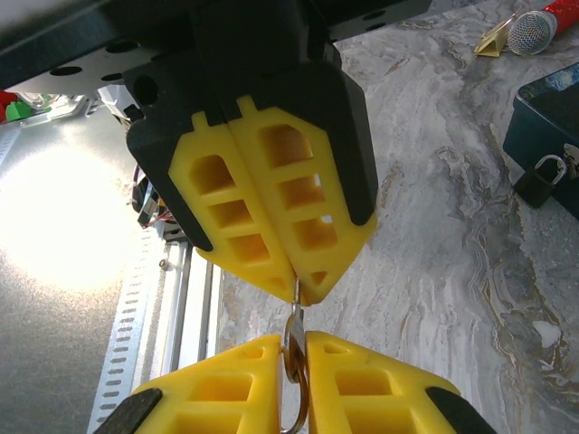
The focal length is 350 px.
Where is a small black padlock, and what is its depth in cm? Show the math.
Position in the image: (534, 189)
Opposite edges: (523, 199), (562, 160)
Size in pixels = sqrt((562 - 523)^2 + (199 - 160)^2) = 55 px
Actual size: about 4.9 cm
Depth = focal length * actual size / size in pixels = 350 * 4.9 / 55 = 31.2 cm
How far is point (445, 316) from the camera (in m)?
0.312
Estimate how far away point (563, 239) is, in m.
0.324
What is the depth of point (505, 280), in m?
0.317
